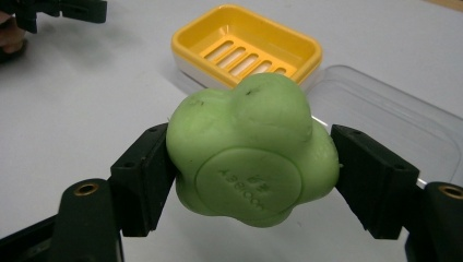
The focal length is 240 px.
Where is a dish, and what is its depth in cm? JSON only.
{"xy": [248, 46], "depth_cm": 25.7}
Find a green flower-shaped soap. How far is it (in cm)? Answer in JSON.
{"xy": [251, 149], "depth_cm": 7.2}
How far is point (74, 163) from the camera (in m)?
0.197
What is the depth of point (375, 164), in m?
0.071
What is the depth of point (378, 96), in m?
0.224
